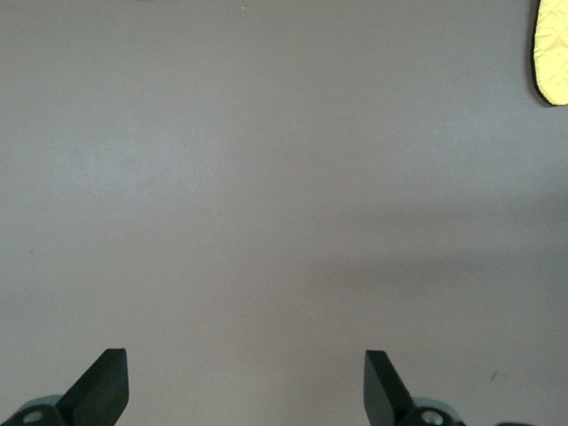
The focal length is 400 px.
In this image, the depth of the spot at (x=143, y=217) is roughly 0.604 m.
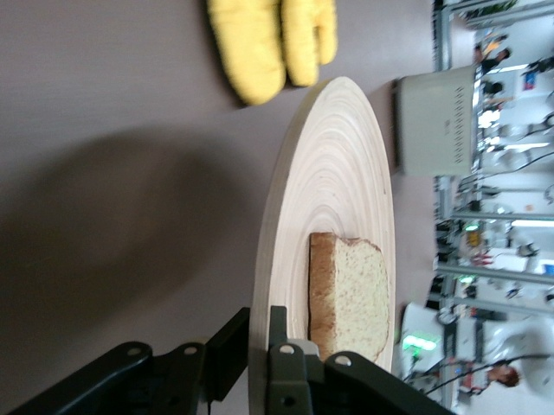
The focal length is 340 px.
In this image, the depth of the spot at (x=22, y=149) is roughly 0.175 m.
